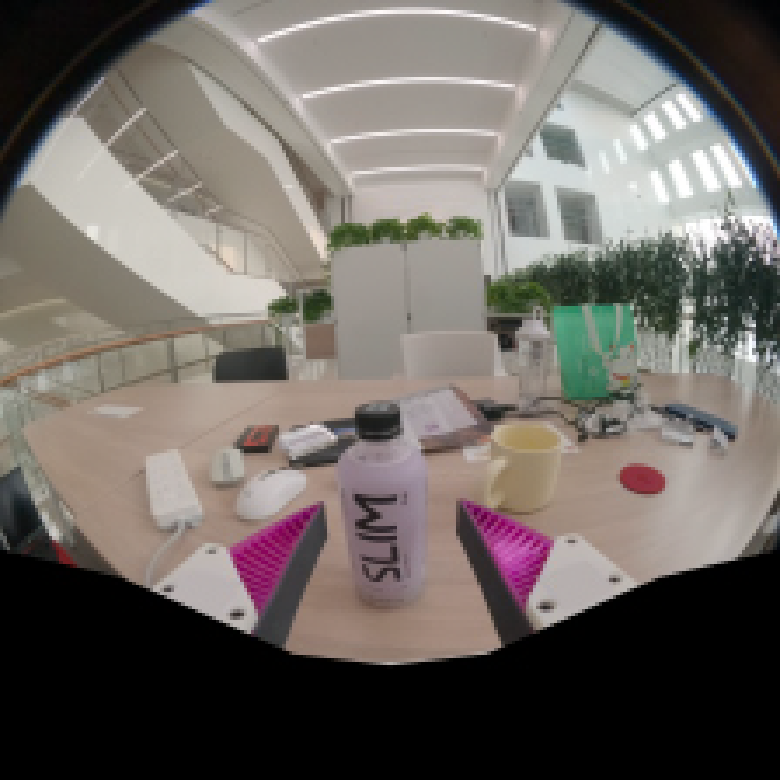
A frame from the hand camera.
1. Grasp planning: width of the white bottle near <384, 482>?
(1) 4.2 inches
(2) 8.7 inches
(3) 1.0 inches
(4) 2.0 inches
4
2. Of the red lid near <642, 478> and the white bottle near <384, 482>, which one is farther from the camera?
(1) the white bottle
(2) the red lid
2
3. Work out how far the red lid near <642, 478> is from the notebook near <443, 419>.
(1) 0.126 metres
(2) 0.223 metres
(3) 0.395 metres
3
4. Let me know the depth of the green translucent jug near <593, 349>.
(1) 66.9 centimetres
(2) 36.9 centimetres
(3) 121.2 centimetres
1
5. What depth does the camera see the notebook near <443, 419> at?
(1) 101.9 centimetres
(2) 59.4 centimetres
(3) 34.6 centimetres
2
